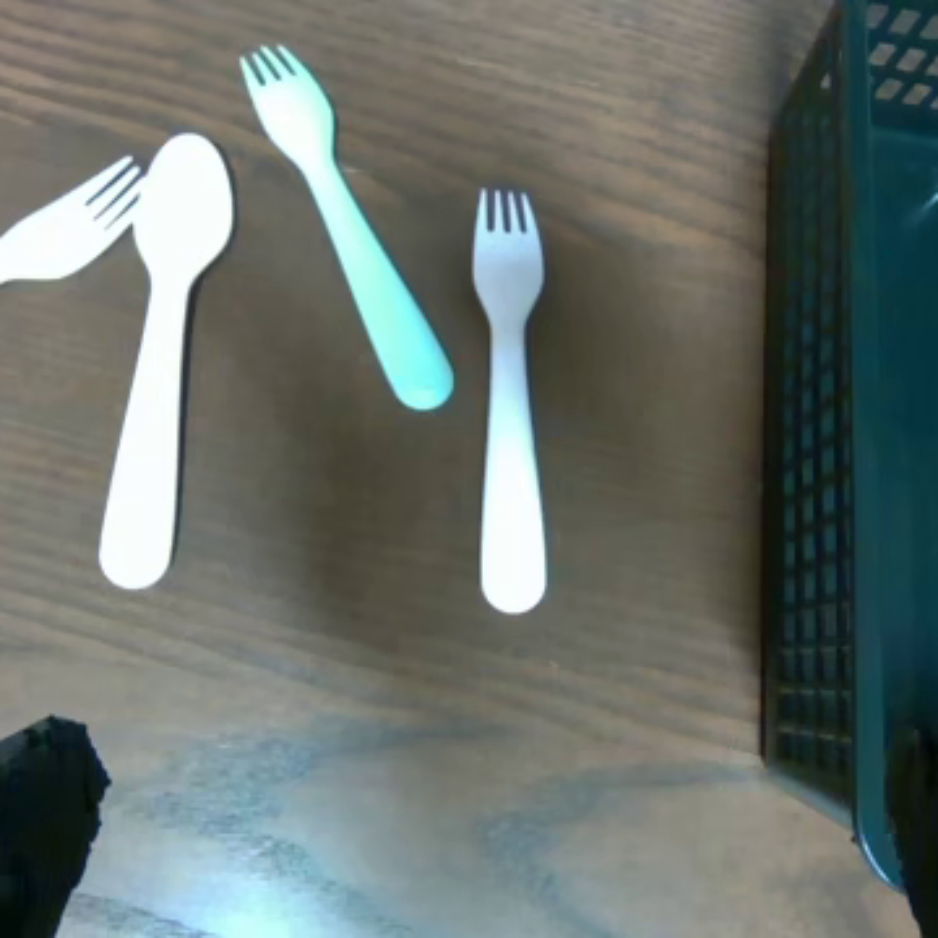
Question: Would rotating the camera to the left push the glossy white plastic spoon at pixel (183, 212) further from the centre of view?
Answer: No.

Question: Suppose the image were accidentally flipped horizontally. Would the white fork at pixel (509, 264) then show up to the right or left of the glossy white plastic spoon at pixel (183, 212)?
Answer: Left.

